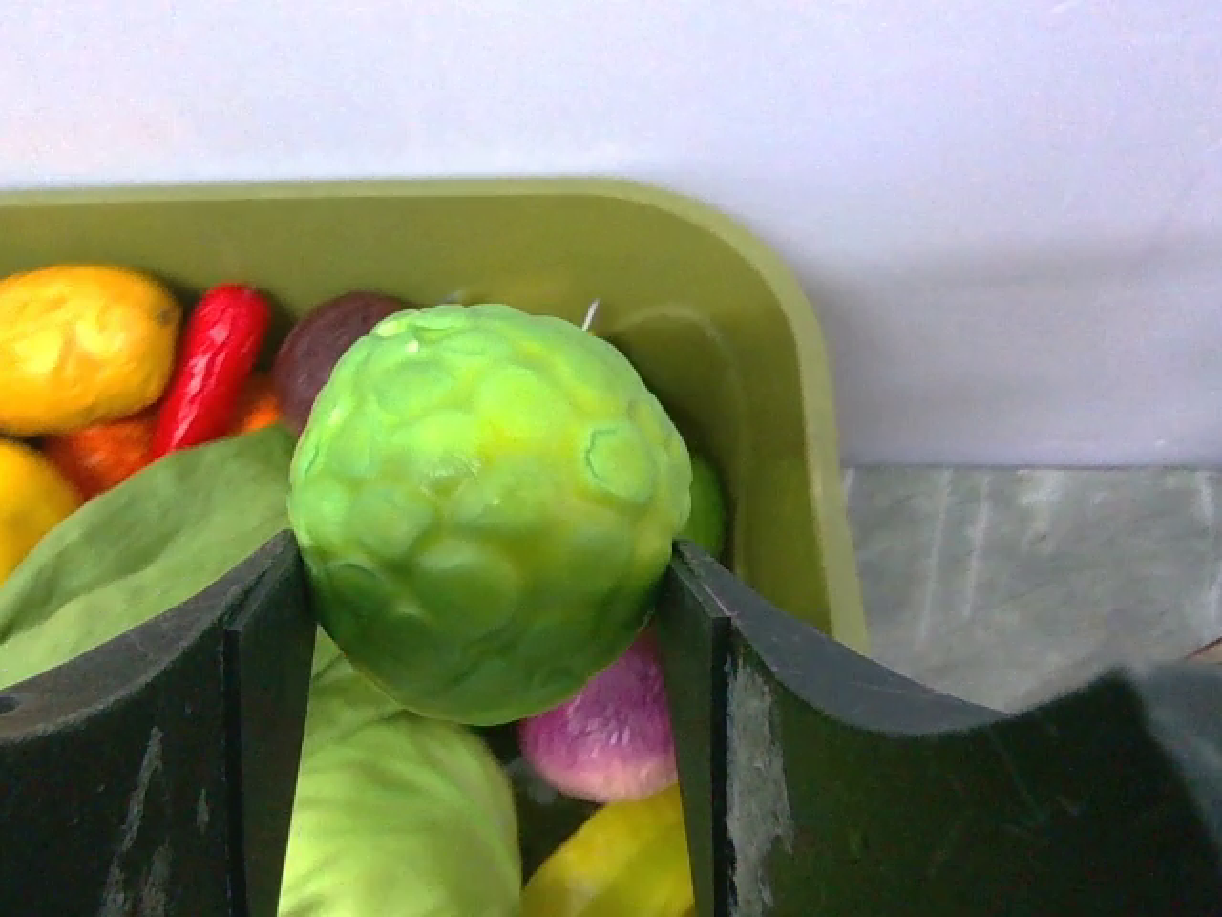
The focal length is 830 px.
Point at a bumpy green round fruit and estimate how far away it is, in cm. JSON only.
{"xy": [491, 495], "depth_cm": 11.6}
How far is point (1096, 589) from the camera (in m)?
0.366
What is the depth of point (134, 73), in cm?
25.5
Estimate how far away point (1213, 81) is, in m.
0.239
